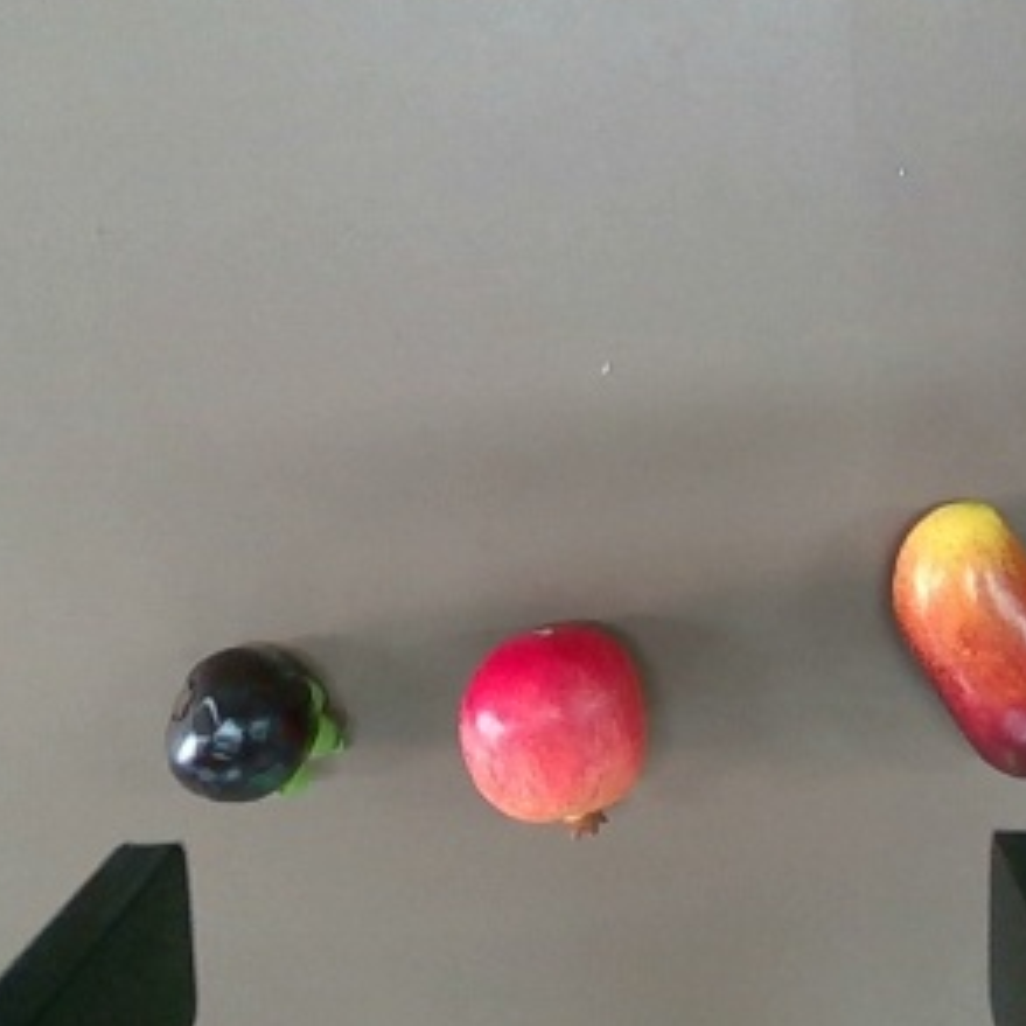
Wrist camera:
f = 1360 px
Q1. If I put my fingers on the right side of the oblong red-yellow fruit at (989, 635), from the camera's view, are they between the oblong red-yellow fruit at (989, 635) and the round red crowned fruit at (558, 726)?
A1. no

Q2. Is a leftward move in the image the correct choice for getting from the round red crowned fruit at (558, 726) to the oblong red-yellow fruit at (989, 635)?
A2. no

